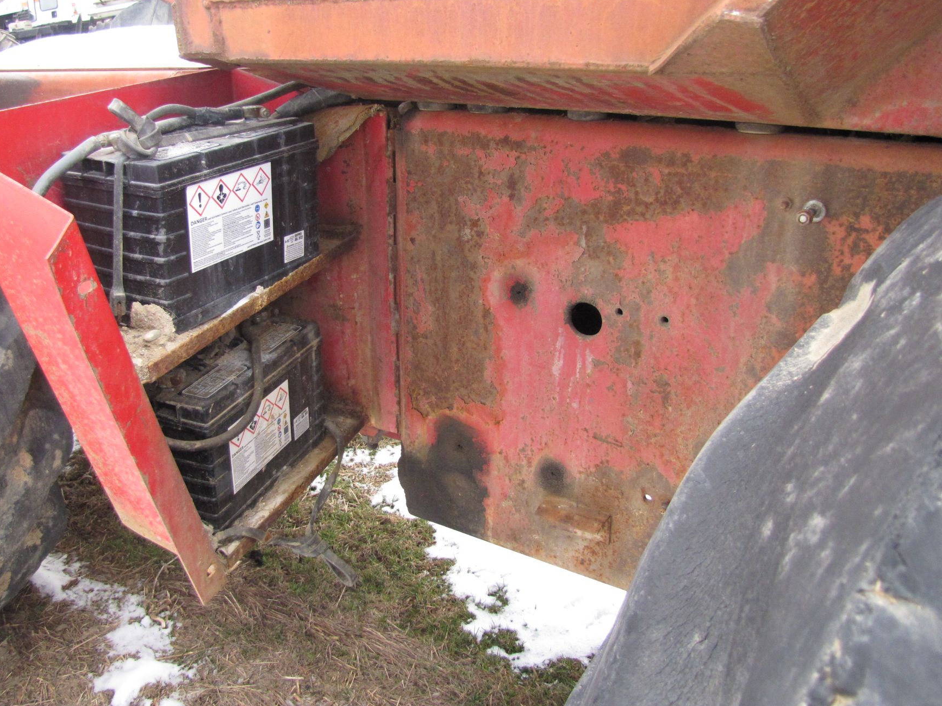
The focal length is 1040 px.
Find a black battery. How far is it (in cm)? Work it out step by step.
Location: (204, 215)
Opposite edges: (87, 245), (315, 186)
Apparent size = sqrt((315 - 87)^2 + (245 - 186)^2) = 236 px
Physical size: about 29.5 cm
Depth = focal length * physical size / apparent size = 1040 * 29.5 / 236 = 130.0 cm
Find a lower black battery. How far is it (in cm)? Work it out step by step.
Location: (227, 400)
Opposite edges: (194, 500), (298, 321)
Apparent size = sqrt((298 - 194)^2 + (500 - 321)^2) = 207 px
Physical size: about 29.5 cm
Depth = focal length * physical size / apparent size = 1040 * 29.5 / 207 = 148.2 cm
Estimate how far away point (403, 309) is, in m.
1.492
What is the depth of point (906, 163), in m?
1.090
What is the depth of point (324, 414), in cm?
166.0
